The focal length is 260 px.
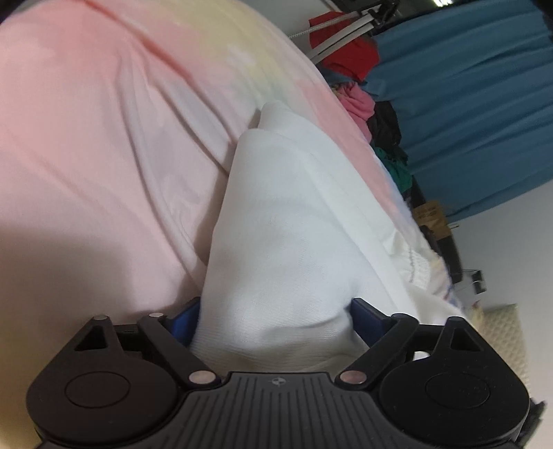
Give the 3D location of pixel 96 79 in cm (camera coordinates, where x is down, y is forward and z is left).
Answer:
(-13.4, 14.2, 15.2)

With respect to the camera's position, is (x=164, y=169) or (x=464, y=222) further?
(x=464, y=222)

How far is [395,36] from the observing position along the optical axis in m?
1.03

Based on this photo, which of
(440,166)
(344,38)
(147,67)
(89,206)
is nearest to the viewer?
(89,206)

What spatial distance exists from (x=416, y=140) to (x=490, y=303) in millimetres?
1300

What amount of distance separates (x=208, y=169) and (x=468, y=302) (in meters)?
2.02

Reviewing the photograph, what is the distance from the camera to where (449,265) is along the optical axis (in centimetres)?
162.0

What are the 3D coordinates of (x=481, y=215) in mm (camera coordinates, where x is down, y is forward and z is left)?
(-216, 1726, -1739)

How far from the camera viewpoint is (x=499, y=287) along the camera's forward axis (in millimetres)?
1359

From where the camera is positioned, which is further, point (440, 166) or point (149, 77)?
point (440, 166)

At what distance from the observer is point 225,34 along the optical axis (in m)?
0.32

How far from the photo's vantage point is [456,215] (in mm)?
1853

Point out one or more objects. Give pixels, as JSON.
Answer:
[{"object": "white knit garment", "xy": [283, 242]}]

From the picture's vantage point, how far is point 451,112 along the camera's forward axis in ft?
4.27

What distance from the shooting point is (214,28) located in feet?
1.01

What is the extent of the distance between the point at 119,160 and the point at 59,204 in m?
0.05

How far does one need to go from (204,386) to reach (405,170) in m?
1.56

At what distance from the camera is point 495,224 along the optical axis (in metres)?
1.58
